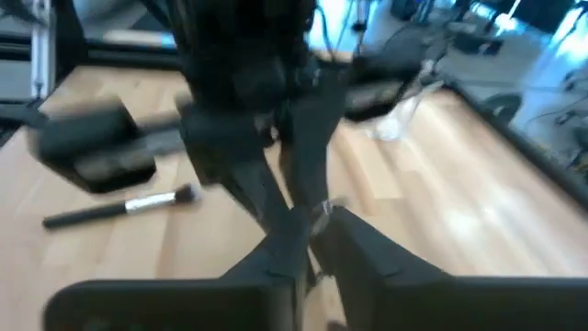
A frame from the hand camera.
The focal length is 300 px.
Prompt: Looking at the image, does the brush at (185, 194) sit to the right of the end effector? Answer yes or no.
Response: no

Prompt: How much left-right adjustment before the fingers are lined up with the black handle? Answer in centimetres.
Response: About 21.0 cm left.

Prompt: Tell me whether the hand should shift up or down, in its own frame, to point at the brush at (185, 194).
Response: Move the gripper down.

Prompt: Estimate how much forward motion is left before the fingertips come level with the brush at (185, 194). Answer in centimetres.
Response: About 18.6 cm along the axis.

